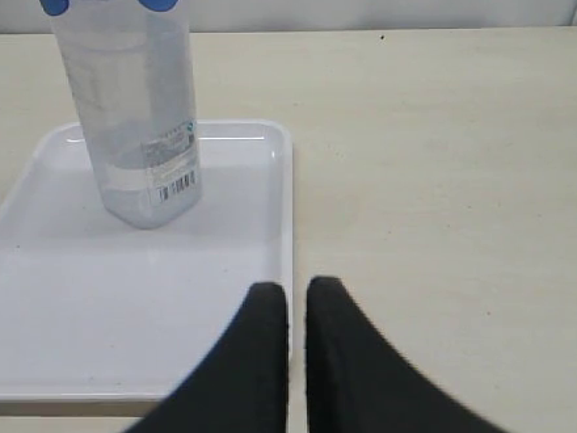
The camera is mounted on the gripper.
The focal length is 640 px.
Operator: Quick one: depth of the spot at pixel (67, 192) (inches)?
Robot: ~18 in
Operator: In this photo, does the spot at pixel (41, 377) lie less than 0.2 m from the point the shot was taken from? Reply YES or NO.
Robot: NO
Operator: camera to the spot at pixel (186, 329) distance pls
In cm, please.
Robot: ~37 cm
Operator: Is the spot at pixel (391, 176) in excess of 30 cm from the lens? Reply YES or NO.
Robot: YES
